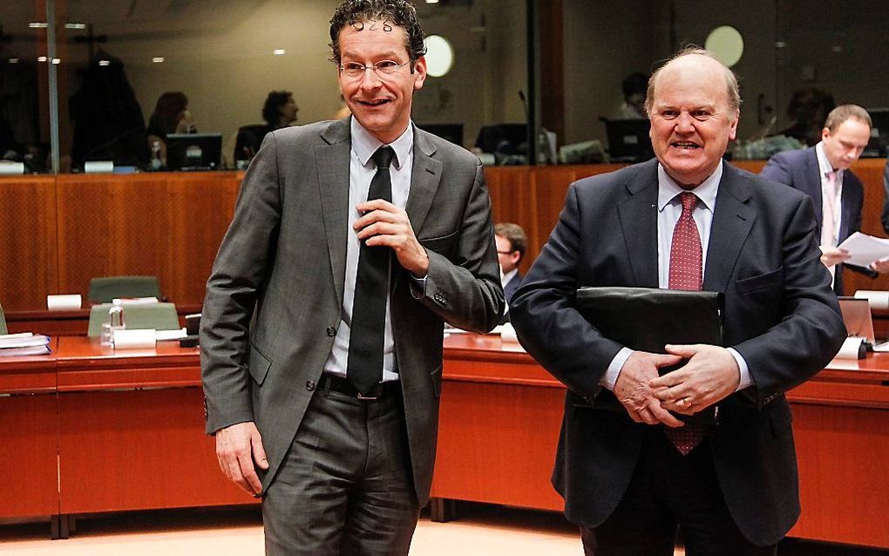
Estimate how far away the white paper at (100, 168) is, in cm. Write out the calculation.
Opposite edges: (83, 167), (114, 166)
True size ≈ 20.9 cm
Size in the image = √((114 − 83)² + (167 − 166)²) = 31 px
Focal length ≈ 1150 px
Distance = focal length × true size / size in the image = 1150 × 20.9 / 31 = 775.3 cm
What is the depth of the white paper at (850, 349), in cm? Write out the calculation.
Opposite edges: (836, 355), (864, 355)
True size ≈ 9.9 cm
Size in the image = 864 − 836 = 28 px
Distance = focal length × true size / size in the image = 1150 × 9.9 / 28 = 406.6 cm
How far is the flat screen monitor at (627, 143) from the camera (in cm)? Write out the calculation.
Opposite edges: (601, 119), (653, 157)
True size ≈ 43.6 cm
Size in the image = √((653 − 601)² + (157 − 119)²) = 64 px
Distance = focal length × true size / size in the image = 1150 × 43.6 / 64 = 783.4 cm
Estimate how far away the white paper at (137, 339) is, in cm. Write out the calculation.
Opposite edges: (112, 339), (156, 338)
True size ≈ 18.6 cm
Size in the image = √((156 − 112)² + (339 − 338)²) = 44 px
Distance = focal length × true size / size in the image = 1150 × 18.6 / 44 = 486.1 cm
